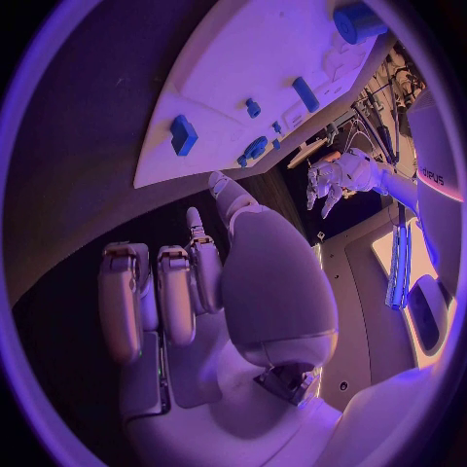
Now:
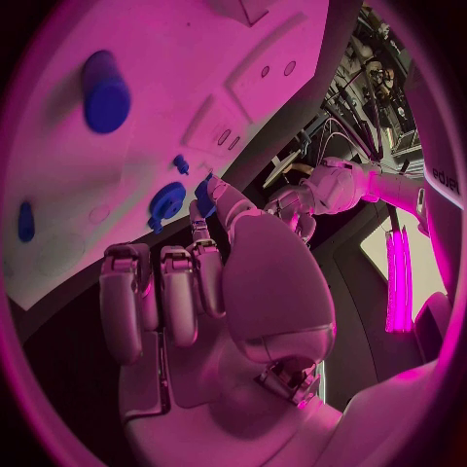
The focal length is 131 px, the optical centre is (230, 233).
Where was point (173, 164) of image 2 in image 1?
[271, 125]
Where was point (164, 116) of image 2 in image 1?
[287, 101]
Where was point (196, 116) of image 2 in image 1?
[293, 105]
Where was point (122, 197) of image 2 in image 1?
[248, 131]
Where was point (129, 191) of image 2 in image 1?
[252, 129]
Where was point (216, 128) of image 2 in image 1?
[296, 113]
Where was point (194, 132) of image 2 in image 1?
[290, 112]
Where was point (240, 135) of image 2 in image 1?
[301, 120]
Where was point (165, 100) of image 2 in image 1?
[292, 96]
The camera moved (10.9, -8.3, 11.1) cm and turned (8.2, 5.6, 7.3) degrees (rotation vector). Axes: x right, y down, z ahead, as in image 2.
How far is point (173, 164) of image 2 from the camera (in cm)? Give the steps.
In image 1: (271, 125)
Lens distortion: too large to triangulate
Estimated depth ≈ 14.2 cm
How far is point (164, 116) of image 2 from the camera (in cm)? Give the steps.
In image 1: (287, 101)
Lens distortion: too large to triangulate
Estimated depth ≈ 8.1 cm
